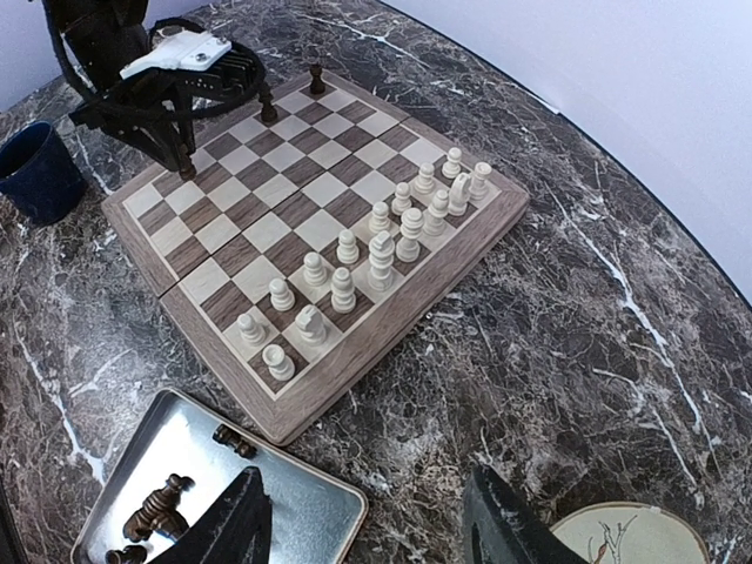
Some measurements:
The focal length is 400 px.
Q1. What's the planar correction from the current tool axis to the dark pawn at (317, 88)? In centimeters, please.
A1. The alignment correction needed for the dark pawn at (317, 88) in gripper coordinates is 5.2 cm left and 10.4 cm up.

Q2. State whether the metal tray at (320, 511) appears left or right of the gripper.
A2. Hmm, left.

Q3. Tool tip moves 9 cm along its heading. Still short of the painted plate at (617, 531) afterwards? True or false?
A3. false

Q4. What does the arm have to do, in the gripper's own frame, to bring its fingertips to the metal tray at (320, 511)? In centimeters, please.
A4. In the end effector's own frame, reaching the metal tray at (320, 511) takes a move of 3.0 cm left, 14.8 cm down and 8.4 cm forward.

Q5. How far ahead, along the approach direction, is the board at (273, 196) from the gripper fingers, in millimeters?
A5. Close to 262 mm.

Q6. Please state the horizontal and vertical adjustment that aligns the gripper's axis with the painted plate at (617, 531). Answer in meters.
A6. The gripper should go 0.175 m right and 0.157 m down.

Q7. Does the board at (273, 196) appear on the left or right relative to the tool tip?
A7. Left, as far as I can tell.

